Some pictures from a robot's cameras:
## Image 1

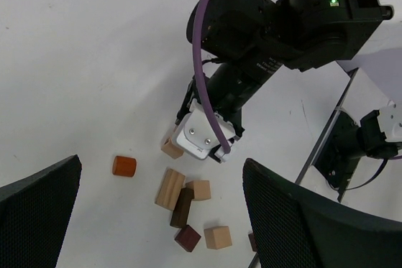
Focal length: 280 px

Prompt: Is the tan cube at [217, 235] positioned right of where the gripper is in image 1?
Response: yes

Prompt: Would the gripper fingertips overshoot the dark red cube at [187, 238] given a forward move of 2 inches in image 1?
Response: no

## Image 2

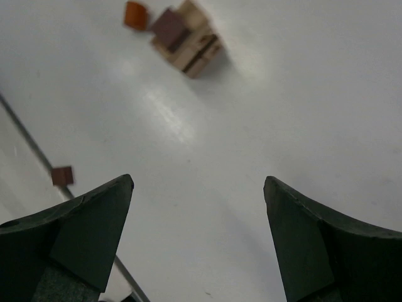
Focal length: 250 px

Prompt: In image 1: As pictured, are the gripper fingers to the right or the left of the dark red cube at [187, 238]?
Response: left

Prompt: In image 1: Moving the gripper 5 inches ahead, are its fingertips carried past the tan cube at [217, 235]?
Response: yes

